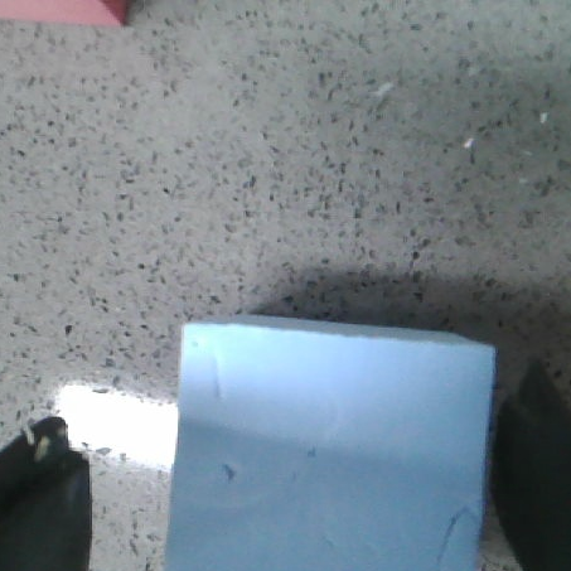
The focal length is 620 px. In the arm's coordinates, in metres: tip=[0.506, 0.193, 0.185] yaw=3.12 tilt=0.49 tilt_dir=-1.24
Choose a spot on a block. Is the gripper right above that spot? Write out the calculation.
Block: at (329, 467)
Spot straight below the gripper: (291, 455)
Error right in the image ≈ 0.007 m
Error up in the image ≈ -0.002 m
Image right, in the arm's axes = (cos(yaw), sin(yaw)) = (cos(3.12), sin(3.12)) = (-1.000, 0.022)
Image up, in the arm's axes = (-sin(yaw), cos(yaw)) = (-0.022, -1.000)
Move = error right · image right + error up · image up = 0.007 · (-1.000, 0.022) + (-0.002) · (-0.022, -1.000) = (-0.007, 0.002) m
New position = tip + move = (0.506, 0.193) + (-0.007, 0.002) = (0.499, 0.195) m
Length of the move = √((-0.007)² + 0.002²) = 0.007 m
Lined up (within 0.02 m)? 0.007 < 0.02, so yes
